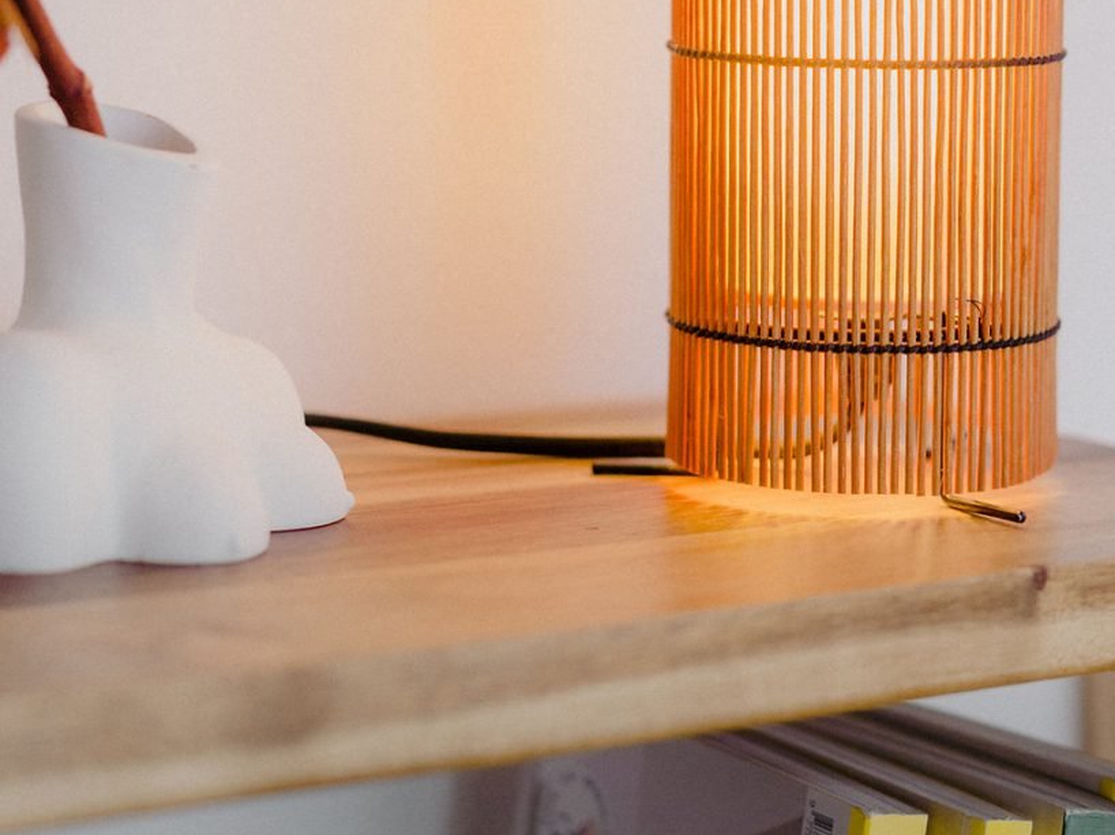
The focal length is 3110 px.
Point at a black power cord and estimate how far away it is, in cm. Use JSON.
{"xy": [496, 440], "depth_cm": 110.9}
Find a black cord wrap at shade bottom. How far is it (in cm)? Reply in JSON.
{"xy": [858, 349], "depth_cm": 102.7}
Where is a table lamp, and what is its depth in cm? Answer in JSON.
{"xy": [870, 57], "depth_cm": 103.0}
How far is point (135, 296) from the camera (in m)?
0.96
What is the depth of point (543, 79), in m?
1.21
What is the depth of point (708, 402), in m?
1.05
